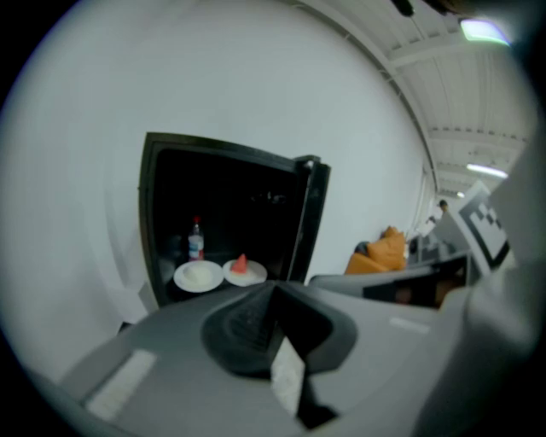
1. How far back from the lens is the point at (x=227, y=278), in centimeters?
36.3
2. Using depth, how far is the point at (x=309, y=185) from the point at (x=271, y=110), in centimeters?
54.8
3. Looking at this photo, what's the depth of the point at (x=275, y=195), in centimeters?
34.9
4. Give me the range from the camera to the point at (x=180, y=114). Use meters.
0.400
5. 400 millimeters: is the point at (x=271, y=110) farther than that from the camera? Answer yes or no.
yes
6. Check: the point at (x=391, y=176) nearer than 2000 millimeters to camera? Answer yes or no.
yes
